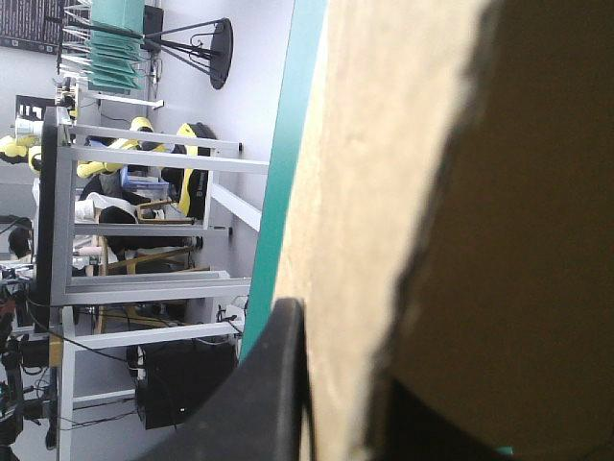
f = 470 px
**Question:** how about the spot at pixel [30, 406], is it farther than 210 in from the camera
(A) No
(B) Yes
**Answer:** (A)

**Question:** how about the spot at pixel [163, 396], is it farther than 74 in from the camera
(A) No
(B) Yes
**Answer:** (B)

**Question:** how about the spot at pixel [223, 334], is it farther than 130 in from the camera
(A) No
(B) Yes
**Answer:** (A)

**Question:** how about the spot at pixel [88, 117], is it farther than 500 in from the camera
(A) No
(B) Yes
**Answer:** (A)

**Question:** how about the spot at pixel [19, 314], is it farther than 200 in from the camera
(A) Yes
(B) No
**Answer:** (B)

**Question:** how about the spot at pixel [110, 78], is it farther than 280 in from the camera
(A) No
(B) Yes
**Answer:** (A)

